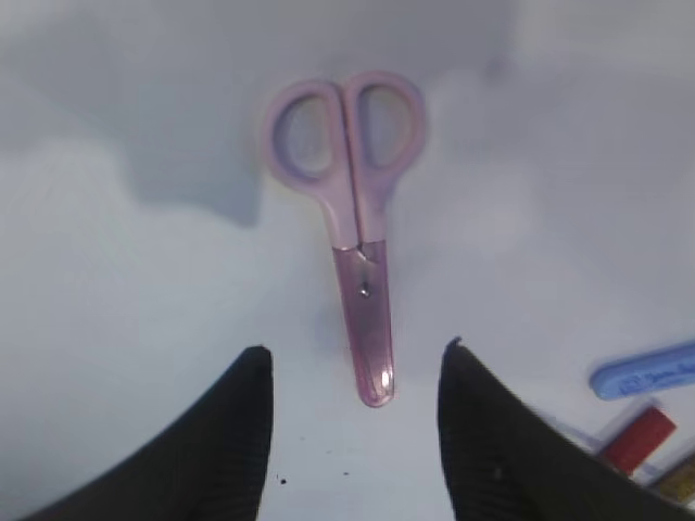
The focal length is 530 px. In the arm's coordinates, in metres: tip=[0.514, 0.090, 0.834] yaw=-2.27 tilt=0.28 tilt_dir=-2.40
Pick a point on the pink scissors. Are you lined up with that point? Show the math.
Pink scissors: pixel (353, 217)
Where the gripper would land: (301, 259)
Error right in the picture ~ 0.018 m
Error up in the picture ~ 0.015 m
Picture right, in the arm's axes = (cos(yaw), sin(yaw)) = (cos(-2.27), sin(-2.27)) = (-0.644, -0.765)
Picture up, in the arm's axes = (-sin(yaw), cos(yaw)) = (0.765, -0.644)
Move = error right * picture right + error up * picture up = 0.018 * (-0.644, -0.765) + 0.015 * (0.765, -0.644) = (0.000, -0.023) m
Goal = tip + move = (0.514, 0.090) + (0.000, -0.023) = (0.514, 0.067) m
Length of the move = sqrt(0.000**2 + (-0.023)**2) = 0.023 m
Lined up (within 0.02 m)? 0.023 >= 0.02, so no
